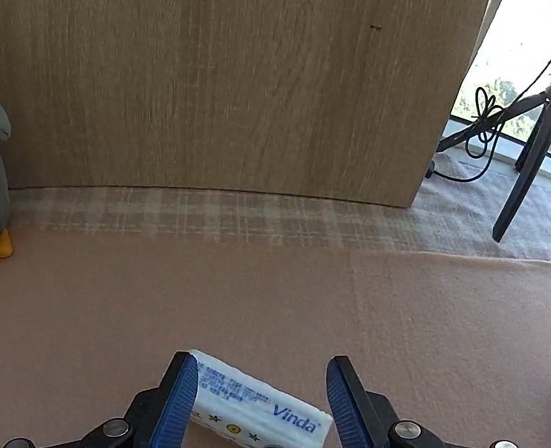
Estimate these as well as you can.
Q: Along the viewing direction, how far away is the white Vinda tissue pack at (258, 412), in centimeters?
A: 13.3cm
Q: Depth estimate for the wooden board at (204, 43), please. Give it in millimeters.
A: 205mm
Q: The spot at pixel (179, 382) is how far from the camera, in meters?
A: 0.094m
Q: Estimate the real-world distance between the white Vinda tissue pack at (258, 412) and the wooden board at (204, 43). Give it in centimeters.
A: 21.7cm
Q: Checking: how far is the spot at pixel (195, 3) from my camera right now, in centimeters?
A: 18.7cm
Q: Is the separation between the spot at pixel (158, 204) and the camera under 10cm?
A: No
